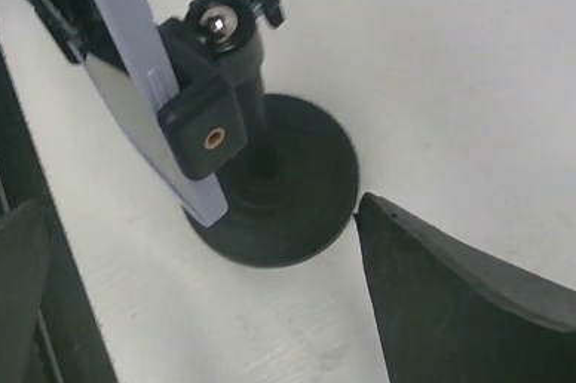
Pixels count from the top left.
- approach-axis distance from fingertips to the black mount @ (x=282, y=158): 0.133m.
